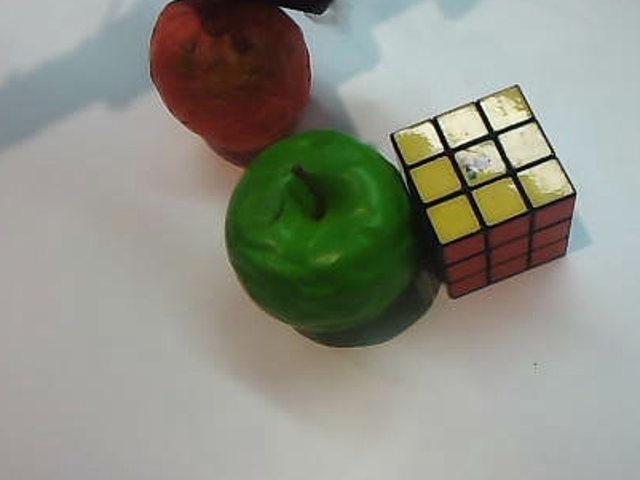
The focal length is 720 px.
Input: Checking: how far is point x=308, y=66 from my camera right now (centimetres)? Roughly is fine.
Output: 35 cm.
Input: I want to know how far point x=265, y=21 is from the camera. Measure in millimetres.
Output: 322 mm.
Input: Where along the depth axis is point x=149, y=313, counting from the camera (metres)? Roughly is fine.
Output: 0.35 m.
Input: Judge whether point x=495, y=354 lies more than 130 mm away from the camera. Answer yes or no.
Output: Yes.
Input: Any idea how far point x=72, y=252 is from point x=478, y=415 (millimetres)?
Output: 215 mm.
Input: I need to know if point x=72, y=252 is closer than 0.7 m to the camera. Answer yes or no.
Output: Yes.
